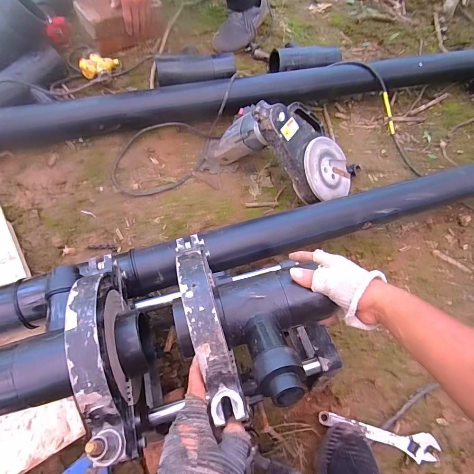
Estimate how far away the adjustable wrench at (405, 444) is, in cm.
64.2
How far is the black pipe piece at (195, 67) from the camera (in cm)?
90.0
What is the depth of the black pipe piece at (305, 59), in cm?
101.2
